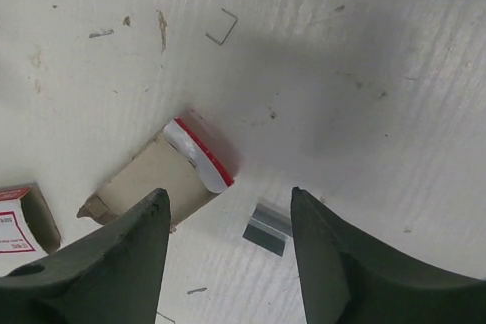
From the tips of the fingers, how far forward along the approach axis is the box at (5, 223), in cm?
1.9 cm.

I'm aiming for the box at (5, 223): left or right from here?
Left.

